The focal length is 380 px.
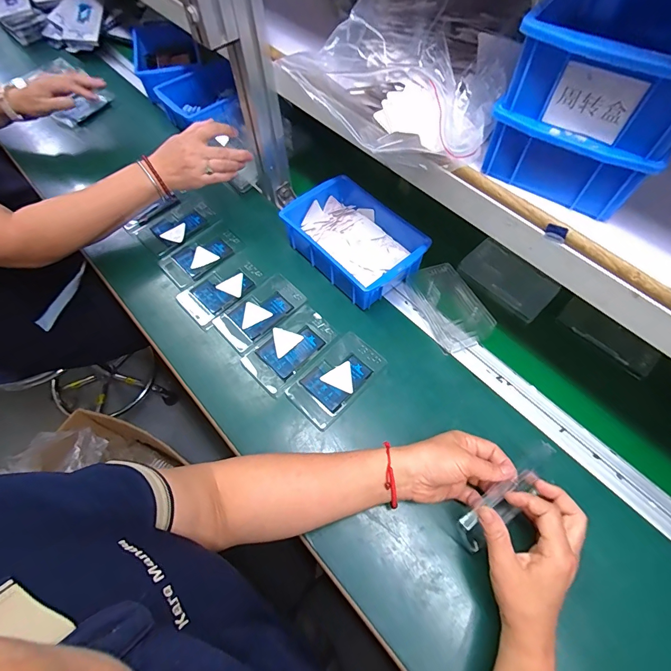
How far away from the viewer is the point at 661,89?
243 millimetres

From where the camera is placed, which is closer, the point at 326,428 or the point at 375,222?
the point at 326,428

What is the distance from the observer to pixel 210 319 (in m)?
0.557

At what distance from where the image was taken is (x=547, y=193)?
34.0cm

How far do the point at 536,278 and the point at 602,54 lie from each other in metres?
0.351

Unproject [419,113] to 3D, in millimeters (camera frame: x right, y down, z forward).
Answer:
(84, -221, 374)

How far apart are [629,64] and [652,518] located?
1.513 ft

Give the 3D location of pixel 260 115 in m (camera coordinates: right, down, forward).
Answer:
(-0.111, -0.327, 0.559)

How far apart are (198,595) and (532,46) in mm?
454

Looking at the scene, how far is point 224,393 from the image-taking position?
1.659 feet

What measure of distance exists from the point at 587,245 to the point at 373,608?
16.16 inches

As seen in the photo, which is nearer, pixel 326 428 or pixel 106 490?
pixel 106 490

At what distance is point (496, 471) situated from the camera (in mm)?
386

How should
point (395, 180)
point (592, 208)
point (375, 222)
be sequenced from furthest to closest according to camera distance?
1. point (395, 180)
2. point (375, 222)
3. point (592, 208)

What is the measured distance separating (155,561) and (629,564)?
1.623 feet

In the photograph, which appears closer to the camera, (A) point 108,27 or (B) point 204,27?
(B) point 204,27

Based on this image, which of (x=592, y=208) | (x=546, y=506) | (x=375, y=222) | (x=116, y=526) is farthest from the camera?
(x=375, y=222)

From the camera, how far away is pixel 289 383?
502 millimetres

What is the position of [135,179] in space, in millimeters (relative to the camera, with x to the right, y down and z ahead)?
(-301, -235, 567)

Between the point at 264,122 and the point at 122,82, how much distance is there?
0.579 meters

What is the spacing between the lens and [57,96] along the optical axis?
66.8 centimetres

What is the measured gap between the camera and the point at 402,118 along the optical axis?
1.248 ft

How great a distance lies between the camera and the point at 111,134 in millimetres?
824
